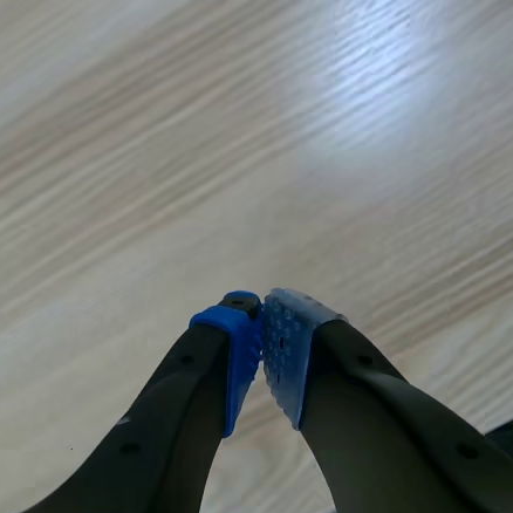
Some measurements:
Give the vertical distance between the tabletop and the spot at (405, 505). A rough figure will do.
4 in

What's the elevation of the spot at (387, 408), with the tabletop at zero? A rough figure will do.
4 in

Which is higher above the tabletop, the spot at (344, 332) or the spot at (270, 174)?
the spot at (344, 332)

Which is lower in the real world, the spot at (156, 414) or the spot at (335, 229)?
the spot at (335, 229)

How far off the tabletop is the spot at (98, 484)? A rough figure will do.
4 in

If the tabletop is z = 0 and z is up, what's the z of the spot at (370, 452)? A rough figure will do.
3 in

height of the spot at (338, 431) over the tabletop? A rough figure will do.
3 in

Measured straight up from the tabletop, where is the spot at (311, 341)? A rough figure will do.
3 in

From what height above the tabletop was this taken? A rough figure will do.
7 in

